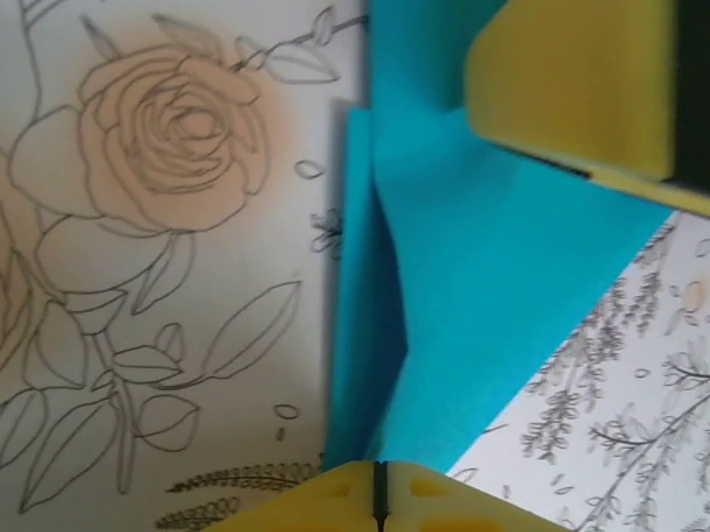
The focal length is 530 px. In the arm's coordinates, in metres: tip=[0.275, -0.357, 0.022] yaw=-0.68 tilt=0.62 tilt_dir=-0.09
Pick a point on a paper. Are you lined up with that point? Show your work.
Paper: pixel (136, 120)
Where the gripper would land, going straight down: (361, 472)
Error right in the picture ~ -0.035 m
Error up in the picture ~ 0.061 m
Picture right, in the arm's axes = (cos(yaw), sin(yaw)) = (cos(-0.68), sin(-0.68)) = (0.778, -0.629)
Picture up, in the arm's axes = (-sin(yaw), cos(yaw)) = (0.629, 0.778)
Move = error right * picture right + error up * picture up = -0.035 * (0.778, -0.629) + 0.061 * (0.629, 0.778) = (0.011, 0.069) m
New position = tip + move = (0.275, -0.357) + (0.011, 0.069) = (0.286, -0.288) m
Distance to move = sqrt(0.011**2 + 0.069**2) = 0.070 m
Lined up (within 0.02 m)? 0.070 >= 0.02, so no
